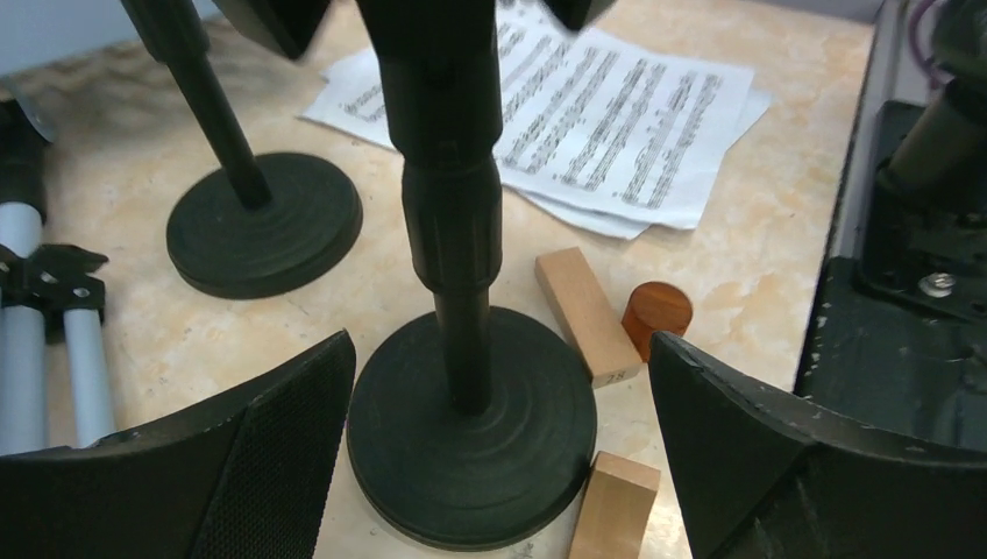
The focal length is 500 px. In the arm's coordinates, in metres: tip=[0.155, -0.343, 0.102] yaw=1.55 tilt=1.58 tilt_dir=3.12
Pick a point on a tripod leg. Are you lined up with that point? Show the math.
Tripod leg: at (84, 331)
Where the gripper would land if lowered vertically: (501, 344)
Gap right in the image ≈ -0.198 m
Gap up in the image ≈ 0.053 m
Image right, in the arm's axes = (cos(yaw), sin(yaw)) = (cos(1.55), sin(1.55)) = (0.021, 1.000)
Image up, in the arm's axes = (-sin(yaw), cos(yaw)) = (-1.000, 0.021)
Move = gap right × image right + gap up × image up = -0.198 × (0.021, 1.000) + 0.053 × (-1.000, 0.021) = (-0.057, -0.197) m
New position = tip + move = (0.155, -0.343) + (-0.057, -0.197) = (0.098, -0.540) m
Distance to move = √((-0.057)² + (-0.197)²) = 0.205 m
Lined up (within 0.02 m)? 0.205 ≥ 0.02, so no
